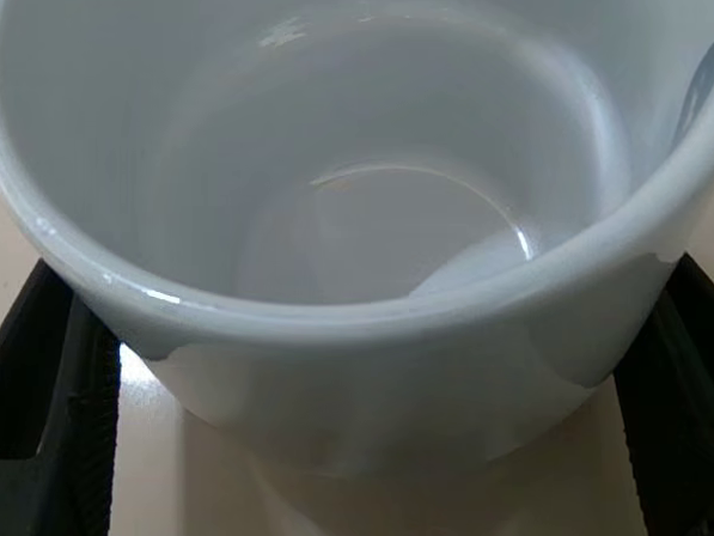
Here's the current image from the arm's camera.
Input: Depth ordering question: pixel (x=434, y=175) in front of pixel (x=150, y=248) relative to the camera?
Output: no
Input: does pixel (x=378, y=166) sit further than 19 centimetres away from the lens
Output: no
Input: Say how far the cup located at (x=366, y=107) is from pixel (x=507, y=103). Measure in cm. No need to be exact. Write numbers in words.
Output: two centimetres
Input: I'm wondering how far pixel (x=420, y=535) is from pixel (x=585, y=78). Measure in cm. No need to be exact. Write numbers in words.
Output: seven centimetres
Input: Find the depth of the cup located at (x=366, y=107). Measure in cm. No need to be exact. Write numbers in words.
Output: thirteen centimetres
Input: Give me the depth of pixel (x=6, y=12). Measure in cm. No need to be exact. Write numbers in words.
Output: nine centimetres
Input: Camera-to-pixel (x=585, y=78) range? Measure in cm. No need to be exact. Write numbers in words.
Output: eleven centimetres
